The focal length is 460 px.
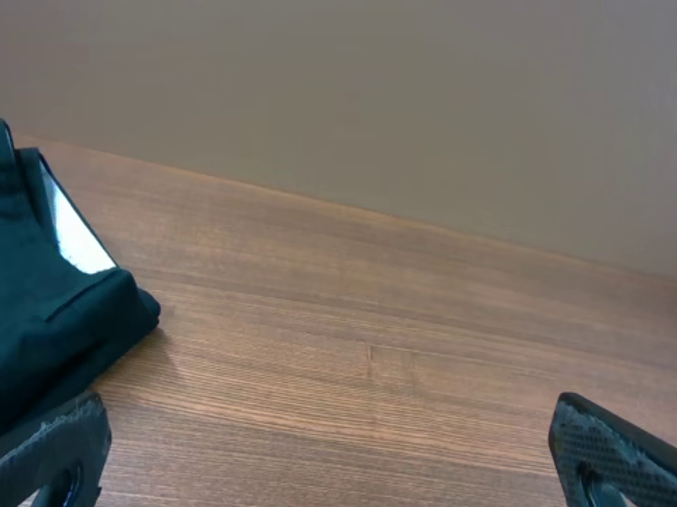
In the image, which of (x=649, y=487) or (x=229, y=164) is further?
(x=229, y=164)

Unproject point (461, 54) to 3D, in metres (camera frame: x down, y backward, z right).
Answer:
(-0.227, -0.521, 0.140)

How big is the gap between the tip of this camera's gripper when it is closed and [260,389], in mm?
238

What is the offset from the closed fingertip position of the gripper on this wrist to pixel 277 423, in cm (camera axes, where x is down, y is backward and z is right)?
(7.7, -20.3, -3.8)

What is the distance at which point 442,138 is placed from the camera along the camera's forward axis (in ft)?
1.886

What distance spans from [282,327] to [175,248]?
0.142m

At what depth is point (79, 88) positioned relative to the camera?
1.780ft

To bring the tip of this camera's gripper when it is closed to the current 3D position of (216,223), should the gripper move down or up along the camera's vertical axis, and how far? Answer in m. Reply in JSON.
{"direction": "up", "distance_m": 0.067}

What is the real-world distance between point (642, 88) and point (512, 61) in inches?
6.43

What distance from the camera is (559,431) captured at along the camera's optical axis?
9.3 cm

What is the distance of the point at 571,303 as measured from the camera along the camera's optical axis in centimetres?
54.7

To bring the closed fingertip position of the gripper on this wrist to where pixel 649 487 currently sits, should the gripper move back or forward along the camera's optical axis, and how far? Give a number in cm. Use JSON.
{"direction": "back", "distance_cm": 2.8}

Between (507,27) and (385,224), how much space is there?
0.266 meters

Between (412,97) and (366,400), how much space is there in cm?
36.9

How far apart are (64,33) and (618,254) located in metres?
0.778

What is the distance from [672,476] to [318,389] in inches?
11.21

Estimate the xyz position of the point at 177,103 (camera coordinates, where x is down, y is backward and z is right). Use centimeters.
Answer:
(-18.2, -55.2, -19.6)

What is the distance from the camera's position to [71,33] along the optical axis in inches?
20.07

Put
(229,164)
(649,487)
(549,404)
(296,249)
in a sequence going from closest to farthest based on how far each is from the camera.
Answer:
1. (649,487)
2. (549,404)
3. (296,249)
4. (229,164)

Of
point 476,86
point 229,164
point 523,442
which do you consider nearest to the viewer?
point 523,442

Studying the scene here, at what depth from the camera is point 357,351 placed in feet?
1.247

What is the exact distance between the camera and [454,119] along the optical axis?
1.842 feet

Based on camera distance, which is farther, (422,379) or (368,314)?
(368,314)

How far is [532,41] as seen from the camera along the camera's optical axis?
0.514 m

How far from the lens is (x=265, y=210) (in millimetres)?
558

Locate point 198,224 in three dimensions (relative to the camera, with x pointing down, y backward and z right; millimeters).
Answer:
(-31, -489, -150)

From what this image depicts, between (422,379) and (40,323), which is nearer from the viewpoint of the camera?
(40,323)
